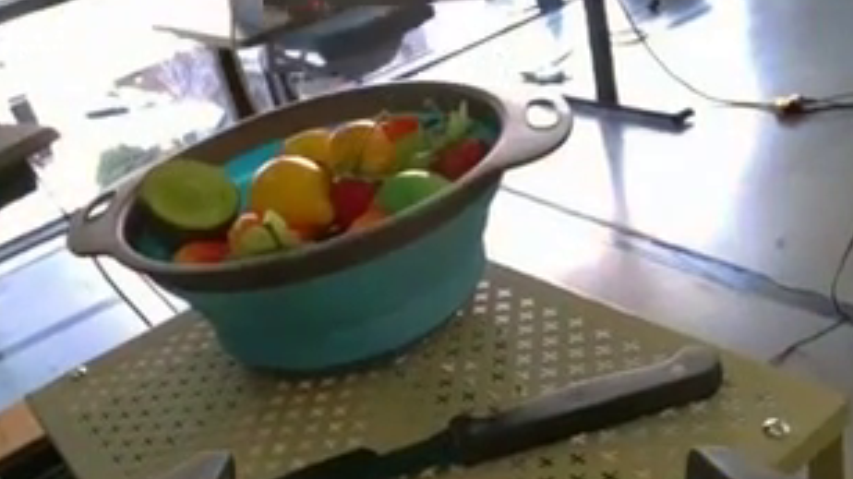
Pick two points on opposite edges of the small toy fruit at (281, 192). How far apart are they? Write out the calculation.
Real size ≈ 3.9 cm
Edges: (250, 192), (330, 192)
Size in the image = 330 - 250 = 80 px
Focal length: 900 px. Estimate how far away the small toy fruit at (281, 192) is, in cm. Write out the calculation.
Distance = focal length × real size / size in the image = 900 × 3.9 / 80 = 43.9 cm
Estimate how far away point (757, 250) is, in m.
2.268
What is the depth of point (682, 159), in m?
2.819
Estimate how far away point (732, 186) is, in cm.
258.0
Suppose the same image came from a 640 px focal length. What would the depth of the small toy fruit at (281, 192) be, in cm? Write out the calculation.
Distance = focal length × real size / size in the image = 640 × 3.9 / 80 = 31.2 cm
